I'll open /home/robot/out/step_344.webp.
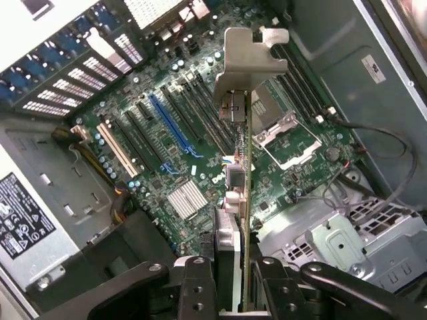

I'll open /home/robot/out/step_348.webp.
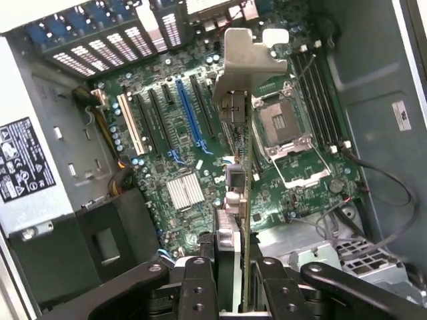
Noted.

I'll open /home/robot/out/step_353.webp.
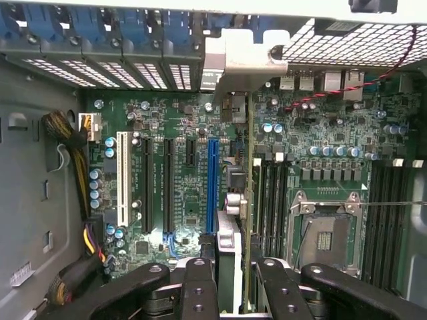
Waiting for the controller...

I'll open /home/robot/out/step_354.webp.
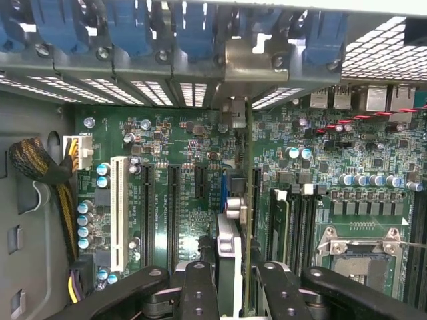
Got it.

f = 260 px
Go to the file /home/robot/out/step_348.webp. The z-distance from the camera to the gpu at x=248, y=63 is 9.6 centimeters.
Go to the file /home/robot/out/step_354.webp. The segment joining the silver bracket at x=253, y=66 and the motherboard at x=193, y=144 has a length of 11.6 centimeters.
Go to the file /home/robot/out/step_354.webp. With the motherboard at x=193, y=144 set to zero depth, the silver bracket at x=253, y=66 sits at -11.0 centimeters.
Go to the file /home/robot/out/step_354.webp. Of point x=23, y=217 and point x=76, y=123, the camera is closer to point x=23, y=217.
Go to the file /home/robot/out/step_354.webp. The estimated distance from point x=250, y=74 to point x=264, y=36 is 1.4 centimeters.
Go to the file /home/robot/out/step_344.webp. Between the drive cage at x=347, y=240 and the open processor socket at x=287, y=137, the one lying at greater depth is the open processor socket.
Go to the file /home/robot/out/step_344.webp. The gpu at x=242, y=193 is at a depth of 13.9 centimeters.
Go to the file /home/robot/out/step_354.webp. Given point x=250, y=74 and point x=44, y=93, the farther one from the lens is point x=44, y=93.
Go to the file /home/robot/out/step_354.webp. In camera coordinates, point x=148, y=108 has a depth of 20.0 centimeters.
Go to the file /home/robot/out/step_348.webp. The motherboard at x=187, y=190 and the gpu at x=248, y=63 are 29.1 centimeters apart.
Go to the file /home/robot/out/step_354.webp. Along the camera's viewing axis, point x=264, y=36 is 9.2 centimeters out.
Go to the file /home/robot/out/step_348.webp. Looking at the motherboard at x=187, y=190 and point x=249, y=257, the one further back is the motherboard at x=187, y=190.
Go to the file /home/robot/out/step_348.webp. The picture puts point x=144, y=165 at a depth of 37.7 centimeters.
